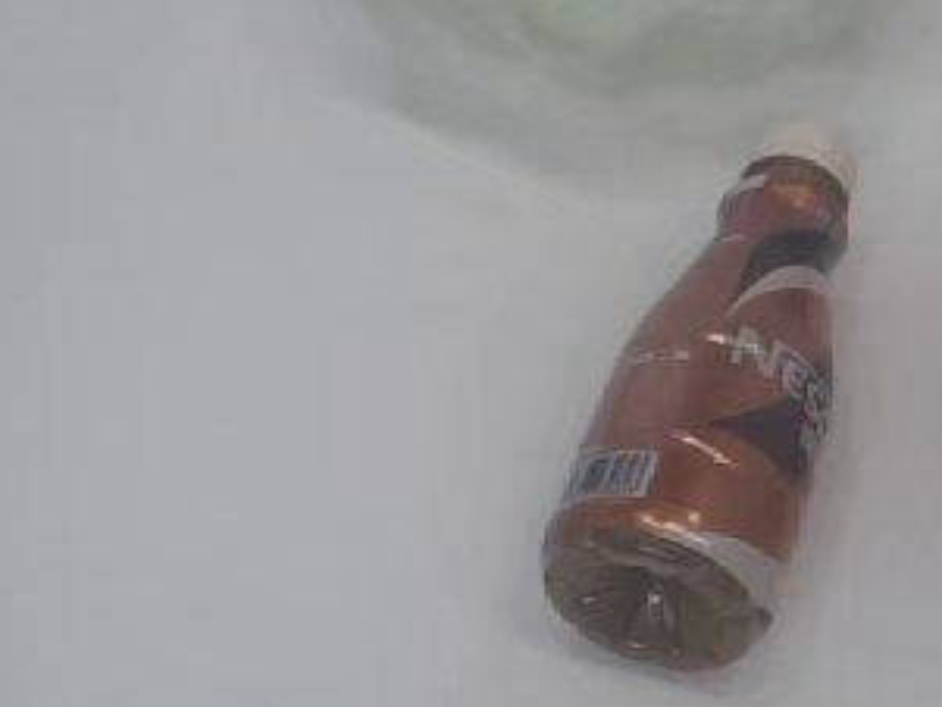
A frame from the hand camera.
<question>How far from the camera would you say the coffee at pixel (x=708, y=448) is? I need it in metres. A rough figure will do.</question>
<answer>0.35 metres</answer>
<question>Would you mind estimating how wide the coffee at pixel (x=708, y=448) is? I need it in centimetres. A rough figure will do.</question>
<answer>5 centimetres</answer>
